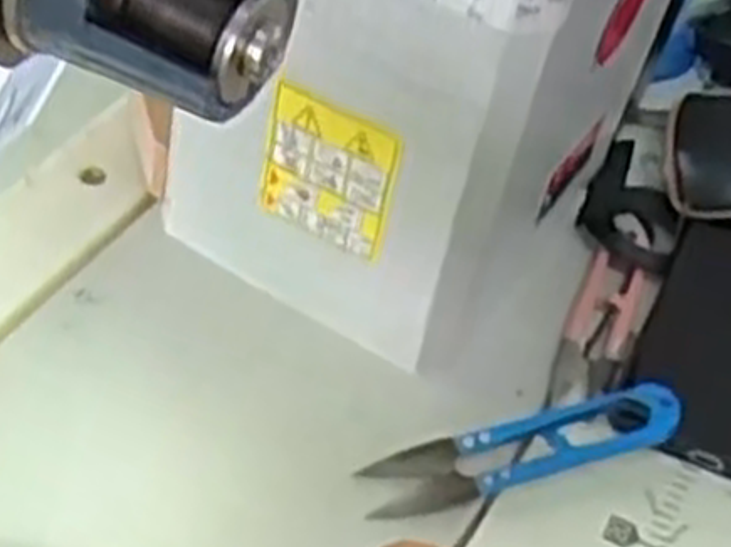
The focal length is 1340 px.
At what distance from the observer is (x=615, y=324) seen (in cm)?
53.7

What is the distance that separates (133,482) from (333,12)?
0.173 m

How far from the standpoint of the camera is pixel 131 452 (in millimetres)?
463

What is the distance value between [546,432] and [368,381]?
6.9 centimetres

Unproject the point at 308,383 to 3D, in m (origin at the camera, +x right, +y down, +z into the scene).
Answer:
(-0.022, 0.041, 0.503)

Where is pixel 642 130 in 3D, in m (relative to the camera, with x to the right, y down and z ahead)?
(0.129, -0.067, 0.632)

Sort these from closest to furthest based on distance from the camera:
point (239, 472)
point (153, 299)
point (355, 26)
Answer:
point (355, 26) → point (239, 472) → point (153, 299)

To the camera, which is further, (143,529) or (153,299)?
(153,299)

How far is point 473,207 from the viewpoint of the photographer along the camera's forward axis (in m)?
0.448

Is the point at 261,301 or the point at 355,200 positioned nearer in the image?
the point at 355,200

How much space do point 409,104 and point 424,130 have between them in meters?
0.010

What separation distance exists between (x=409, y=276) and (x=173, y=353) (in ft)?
0.312

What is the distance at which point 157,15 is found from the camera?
140 mm

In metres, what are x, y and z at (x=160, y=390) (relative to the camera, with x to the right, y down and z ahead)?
(-0.075, 0.042, 0.485)

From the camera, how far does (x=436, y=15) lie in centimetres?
40.4

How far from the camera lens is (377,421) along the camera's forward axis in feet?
1.608

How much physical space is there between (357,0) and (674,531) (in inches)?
8.38

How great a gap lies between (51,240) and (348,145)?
15.1cm

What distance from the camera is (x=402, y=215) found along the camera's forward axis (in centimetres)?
46.2

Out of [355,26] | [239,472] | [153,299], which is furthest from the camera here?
[153,299]

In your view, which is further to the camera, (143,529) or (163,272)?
(163,272)

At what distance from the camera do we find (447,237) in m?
0.458

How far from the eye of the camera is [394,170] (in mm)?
451
